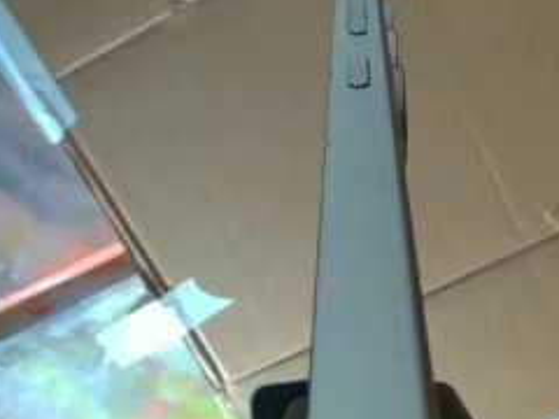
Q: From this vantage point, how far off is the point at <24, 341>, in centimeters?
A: The camera is 89.2 centimeters from the point at <24, 341>.
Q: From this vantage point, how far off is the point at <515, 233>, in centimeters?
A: The camera is 78.0 centimeters from the point at <515, 233>.
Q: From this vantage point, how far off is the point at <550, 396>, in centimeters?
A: The camera is 83.3 centimeters from the point at <550, 396>.
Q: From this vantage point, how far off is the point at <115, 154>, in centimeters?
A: The camera is 80.9 centimeters from the point at <115, 154>.
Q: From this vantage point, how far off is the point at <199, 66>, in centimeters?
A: The camera is 76.8 centimeters from the point at <199, 66>.
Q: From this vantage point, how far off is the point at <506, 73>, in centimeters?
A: The camera is 72.9 centimeters from the point at <506, 73>.
